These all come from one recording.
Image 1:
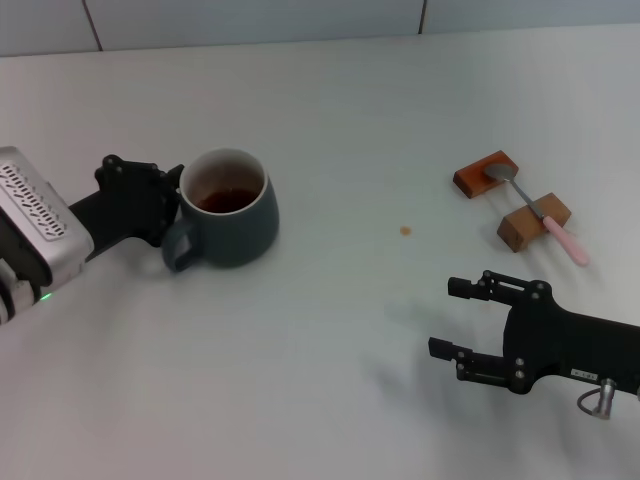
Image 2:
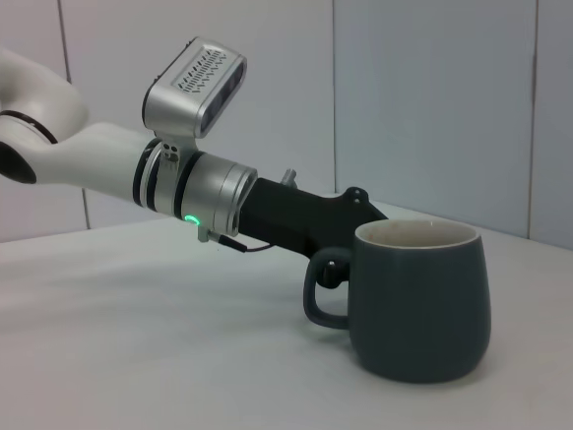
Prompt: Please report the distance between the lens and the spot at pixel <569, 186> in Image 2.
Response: 61.0 centimeters

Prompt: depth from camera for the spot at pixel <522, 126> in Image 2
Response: 64.9 centimeters

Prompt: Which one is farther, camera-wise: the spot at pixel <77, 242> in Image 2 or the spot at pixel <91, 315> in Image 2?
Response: the spot at pixel <77, 242> in Image 2

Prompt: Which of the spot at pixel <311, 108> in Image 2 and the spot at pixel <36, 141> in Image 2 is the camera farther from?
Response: the spot at pixel <311, 108> in Image 2

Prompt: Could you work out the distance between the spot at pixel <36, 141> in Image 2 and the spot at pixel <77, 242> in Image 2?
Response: 30.1 centimeters

